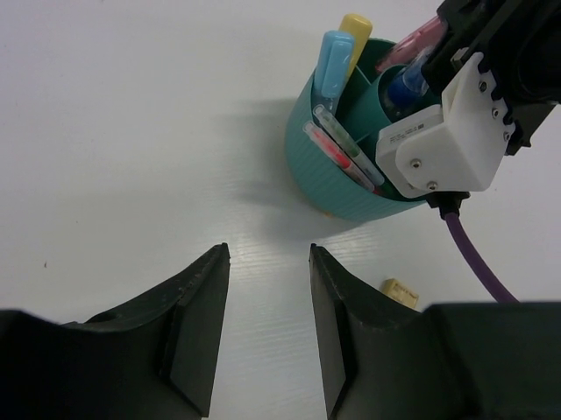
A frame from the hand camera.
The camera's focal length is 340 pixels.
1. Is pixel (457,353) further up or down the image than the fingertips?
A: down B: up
A
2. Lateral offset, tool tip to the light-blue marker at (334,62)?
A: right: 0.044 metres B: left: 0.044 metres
A
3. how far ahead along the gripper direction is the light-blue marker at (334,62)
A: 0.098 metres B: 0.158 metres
B
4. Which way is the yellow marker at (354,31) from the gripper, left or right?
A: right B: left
A
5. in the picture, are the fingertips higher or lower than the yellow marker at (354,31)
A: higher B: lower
B
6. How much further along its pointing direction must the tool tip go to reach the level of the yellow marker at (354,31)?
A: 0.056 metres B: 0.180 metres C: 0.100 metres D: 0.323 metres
B
